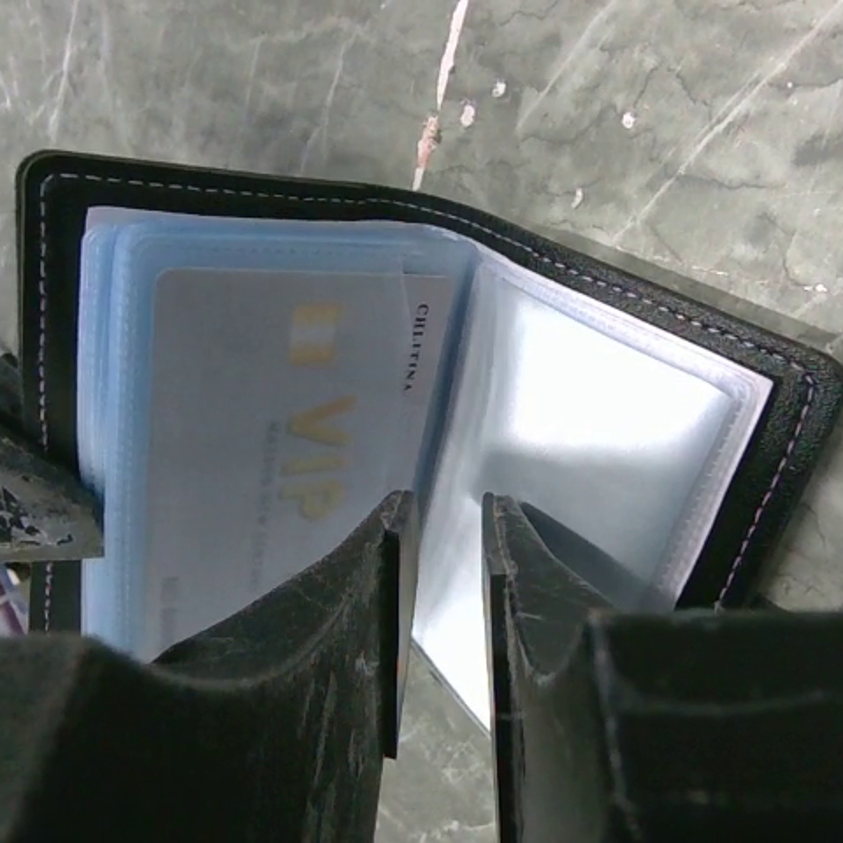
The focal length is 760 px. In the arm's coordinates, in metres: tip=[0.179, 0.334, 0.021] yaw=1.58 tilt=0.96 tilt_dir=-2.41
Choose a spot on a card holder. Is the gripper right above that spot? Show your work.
Card holder: at (627, 404)
Spot straight below the gripper: (498, 497)
Error right in the image ≈ 0.033 m
Error up in the image ≈ 0.026 m
Image right, in the arm's axes = (cos(yaw), sin(yaw)) = (cos(1.58), sin(1.58)) = (-0.009, 1.000)
Image up, in the arm's axes = (-sin(yaw), cos(yaw)) = (-1.000, -0.009)
Move = error right × image right + error up × image up = 0.033 × (-0.009, 1.000) + 0.026 × (-1.000, -0.009) = (-0.026, 0.033) m
Target = tip + move = (0.179, 0.334) + (-0.026, 0.033) = (0.153, 0.367) m
Length of the move = √((-0.026)² + 0.033²) = 0.042 m
Lined up (within 0.02 m)? 0.042 ≥ 0.02, so no
